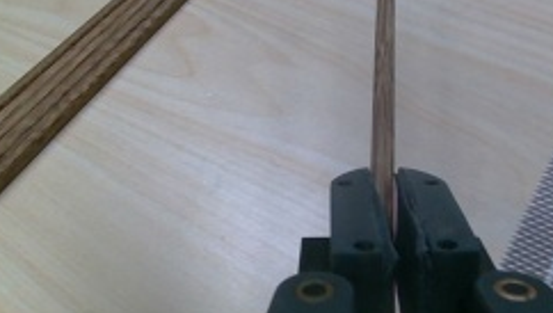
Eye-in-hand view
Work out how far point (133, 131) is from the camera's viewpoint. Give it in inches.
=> 7 inches.
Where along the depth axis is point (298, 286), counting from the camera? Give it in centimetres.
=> 7 centimetres.
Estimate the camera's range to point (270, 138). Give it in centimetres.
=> 17 centimetres.
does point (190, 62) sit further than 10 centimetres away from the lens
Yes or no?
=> Yes.
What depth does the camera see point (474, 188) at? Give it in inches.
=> 6 inches.
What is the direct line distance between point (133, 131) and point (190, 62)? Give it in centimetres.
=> 3 centimetres.
